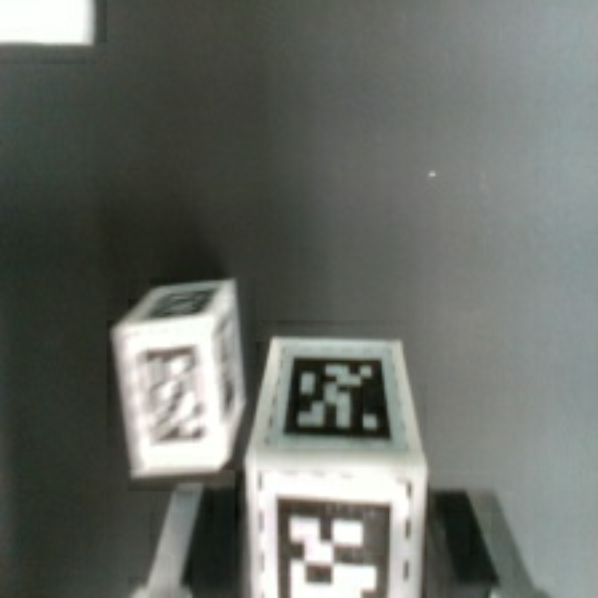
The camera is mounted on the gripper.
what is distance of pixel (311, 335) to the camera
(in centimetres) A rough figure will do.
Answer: 17 cm
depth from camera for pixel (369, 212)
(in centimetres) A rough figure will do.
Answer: 16 cm
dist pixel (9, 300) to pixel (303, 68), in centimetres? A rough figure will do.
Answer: 13 cm
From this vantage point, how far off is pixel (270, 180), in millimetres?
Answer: 157 mm
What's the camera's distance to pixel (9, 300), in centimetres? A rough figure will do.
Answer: 17 cm
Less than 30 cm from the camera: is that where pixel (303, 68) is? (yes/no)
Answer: yes
